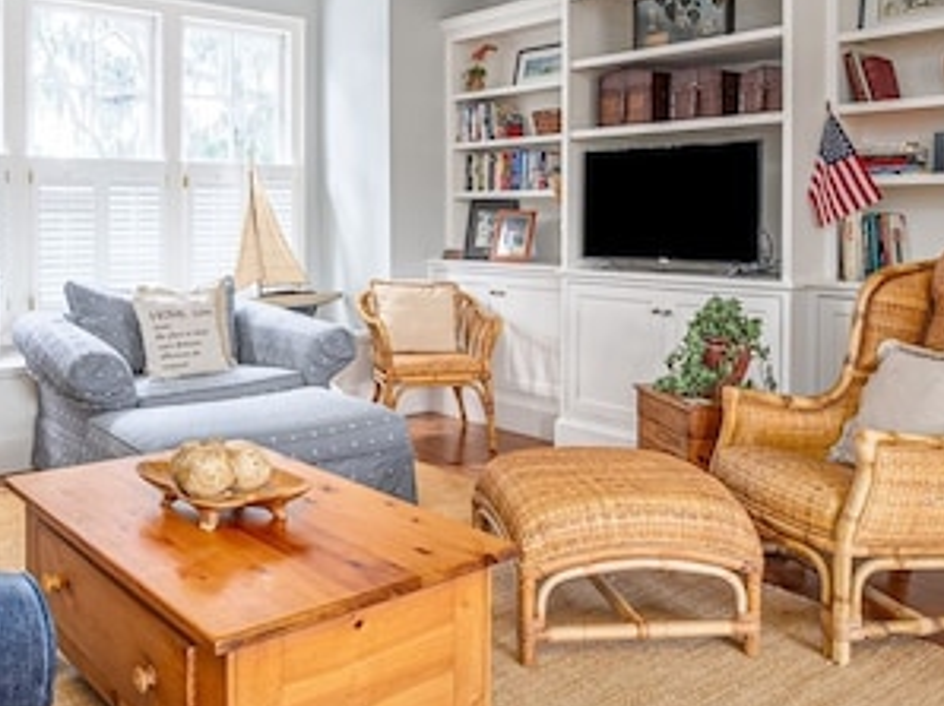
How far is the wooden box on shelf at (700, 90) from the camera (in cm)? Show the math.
Endpoints: (668, 93), (739, 93)
Physical span ≈ 31.2 cm
Apparent span = 739 − 668 = 71 px
Focal length ≈ 920 px
Depth = focal length × physical span / apparent span = 920 × 31.2 / 71 = 404.3 cm
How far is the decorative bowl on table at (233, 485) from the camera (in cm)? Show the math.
Endpoints: (160, 497), (306, 480)
Physical span ≈ 33.2 cm
Apparent span = √((306 − 160)² + (497 − 480)²) = 147 px
Depth = focal length × physical span / apparent span = 920 × 33.2 / 147 = 207.8 cm
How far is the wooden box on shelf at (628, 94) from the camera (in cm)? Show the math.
Endpoints: (597, 97), (669, 97)
Physical span ≈ 33.7 cm
Apparent span = 669 − 597 = 72 px
Depth = focal length × physical span / apparent span = 920 × 33.7 / 72 = 430.6 cm
